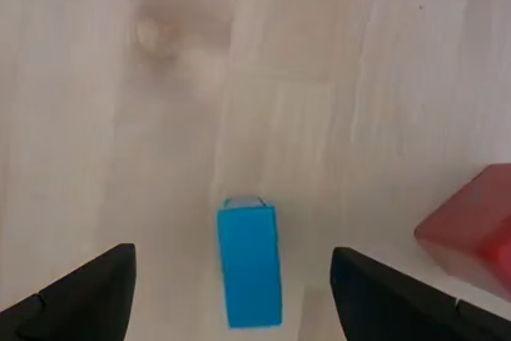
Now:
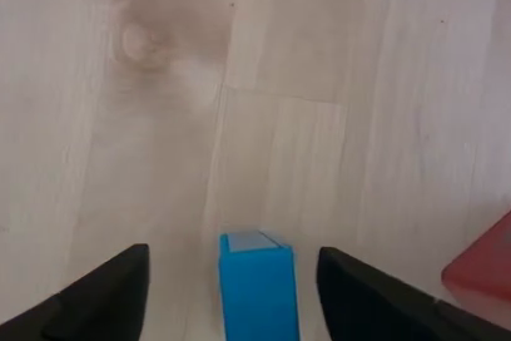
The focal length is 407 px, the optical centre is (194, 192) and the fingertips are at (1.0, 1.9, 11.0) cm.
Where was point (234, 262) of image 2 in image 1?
[227, 218]
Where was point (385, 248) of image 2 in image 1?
[365, 209]
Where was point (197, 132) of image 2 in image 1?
[205, 112]
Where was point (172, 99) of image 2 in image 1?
[182, 84]
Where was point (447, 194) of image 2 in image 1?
[422, 162]
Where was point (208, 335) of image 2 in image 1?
[212, 274]
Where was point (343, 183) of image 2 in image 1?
[331, 153]
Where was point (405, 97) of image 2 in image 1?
[386, 77]
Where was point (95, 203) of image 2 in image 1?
[118, 177]
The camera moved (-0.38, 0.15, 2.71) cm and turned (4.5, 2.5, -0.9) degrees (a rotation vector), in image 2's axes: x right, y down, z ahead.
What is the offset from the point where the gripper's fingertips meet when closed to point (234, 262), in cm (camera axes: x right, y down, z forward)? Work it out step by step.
Same point in image 1: (227, 218)
Lens distortion: small
Without the rotation = (227, 218) rotated by (-4.5, -2.5, 0.9) degrees = (209, 251)
Disparity in x = 209 - 234 = -25 px
Pixels from centre = 209 - 194 = 15 px
Depth = (focal length * move right - pixels from centre * move ahead) / disparity = (407 * (-0.38) - 15 * 2.71) / (-25) = (-154.66 - 40.65) / (-25) = -195.31 / (-25) = 7.8 cm
Right of the camera = (x - centre x) * depth / focal length = (234 - 194) * 7.8 / 407 = 0.8 cm
Down from the camera = (y - centre y) * depth / focal length = (262 - 192) * 7.8 / 407 = 1.3 cm
From the fingertips = (right, down, depth) - fingertips = (0.8, 1.3, 7.8) - (1.0, 1.9, 11.0) = (-0.2, -0.6, -3.2) cm
Between the fingers? maybe
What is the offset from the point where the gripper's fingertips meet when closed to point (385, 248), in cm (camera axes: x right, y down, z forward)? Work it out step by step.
Same point in image 1: (365, 209)
Lens distortion: small
Without the rotation = (365, 209) rotated by (-4.5, -2.5, 0.9) degrees = (345, 243)
Disparity in x = 345 - 385 = -40 px
Pixels from centre = 345 - 194 = 151 px
Depth = (focal length * move right - pixels from centre * move ahead) / disparity = (407 * (-0.38) - 151 * 2.71) / (-40) = (-154.66 - 409.21) / (-40) = -563.87 / (-40) = 14.1 cm
Right of the camera = (x - centre x) * depth / focal length = (385 - 194) * 14.1 / 407 = 6.6 cm
Down from the camera = (y - centre y) * depth / focal length = (248 - 192) * 14.1 / 407 = 1.9 cm
From the fingertips = (right, down, depth) - fingertips = (6.6, 1.9, 14.1) - (1.0, 1.9, 11.0) = (5.6, 0.0, 3.1) cm
Between the fingers? no
